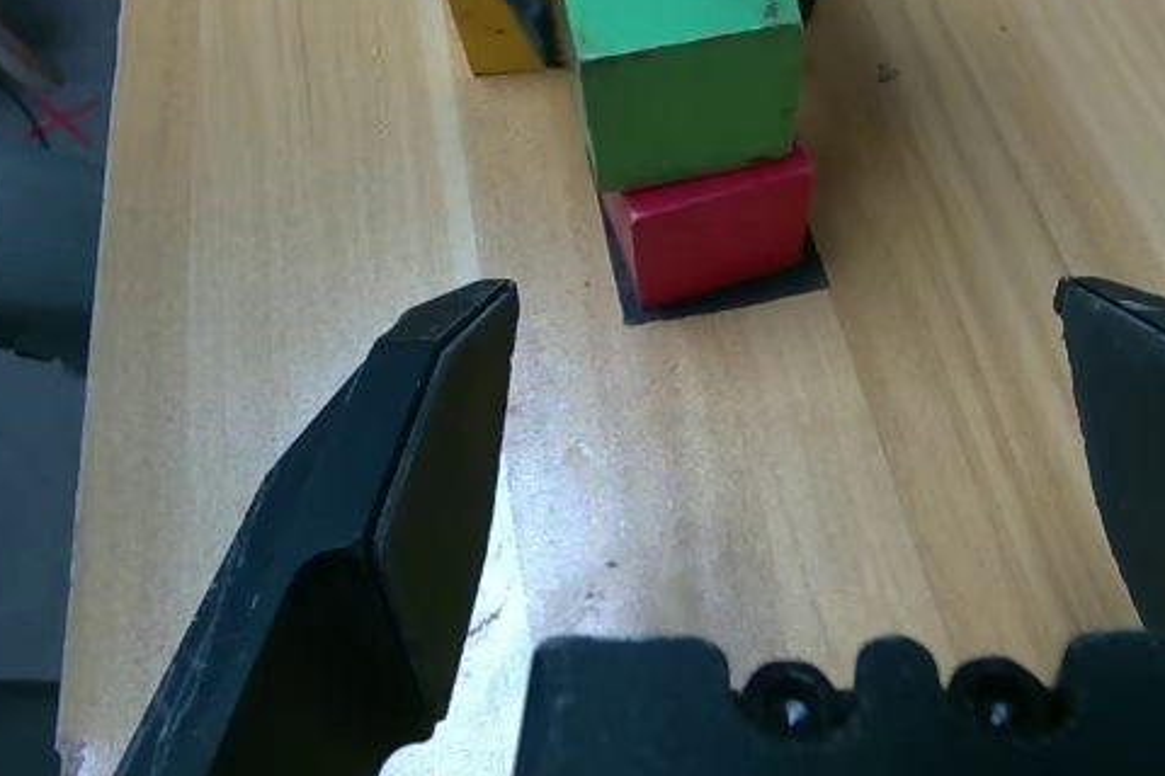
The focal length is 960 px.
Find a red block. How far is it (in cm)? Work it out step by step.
Position in the image: (697, 238)
Edges: (621, 254), (810, 207)
Apparent size = sqrt((810 - 621)^2 + (254 - 207)^2) = 195 px
Real size: about 4.1 cm
Distance = focal length * real size / apparent size = 960 * 4.1 / 195 = 20.2 cm
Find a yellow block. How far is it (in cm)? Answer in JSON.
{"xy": [498, 47], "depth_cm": 24.8}
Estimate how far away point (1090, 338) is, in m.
0.112
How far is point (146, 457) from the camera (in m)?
0.203
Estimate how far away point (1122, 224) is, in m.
0.232
